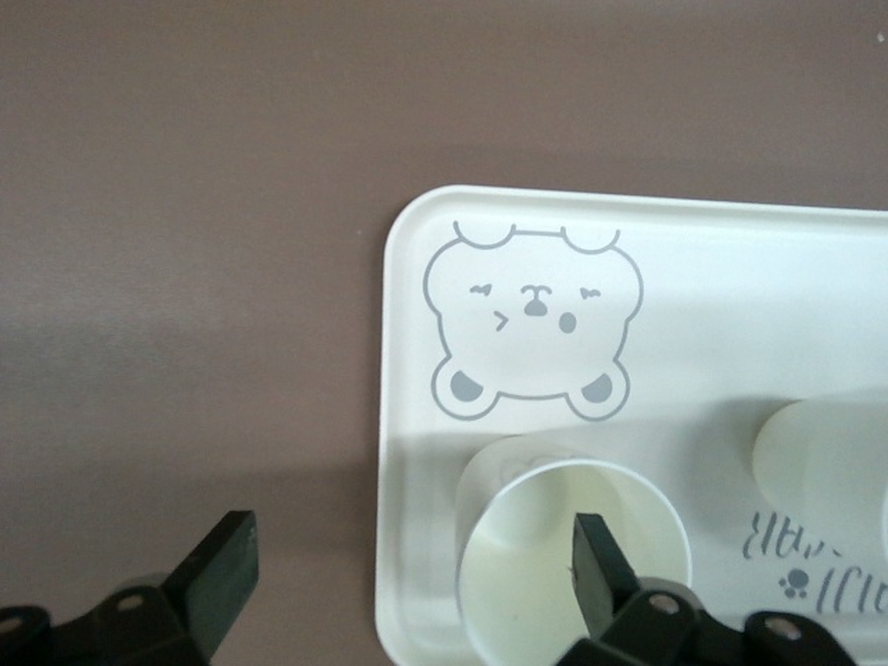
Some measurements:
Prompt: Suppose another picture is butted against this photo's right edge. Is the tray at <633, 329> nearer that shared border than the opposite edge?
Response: yes

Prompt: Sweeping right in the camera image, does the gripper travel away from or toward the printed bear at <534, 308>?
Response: toward

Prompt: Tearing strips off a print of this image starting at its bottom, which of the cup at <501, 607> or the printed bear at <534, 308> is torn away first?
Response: the cup

